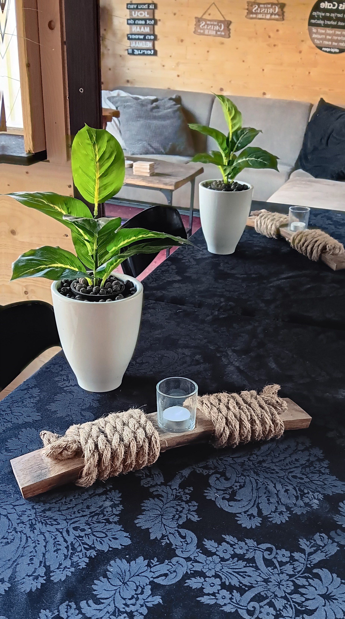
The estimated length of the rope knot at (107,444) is fourteen centimetres.
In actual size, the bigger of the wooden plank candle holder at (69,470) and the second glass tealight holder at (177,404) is the wooden plank candle holder.
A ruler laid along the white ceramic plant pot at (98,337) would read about sixteen centimetres.
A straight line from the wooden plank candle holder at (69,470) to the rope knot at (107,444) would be six centimetres long.
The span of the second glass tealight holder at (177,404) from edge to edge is five centimetres.
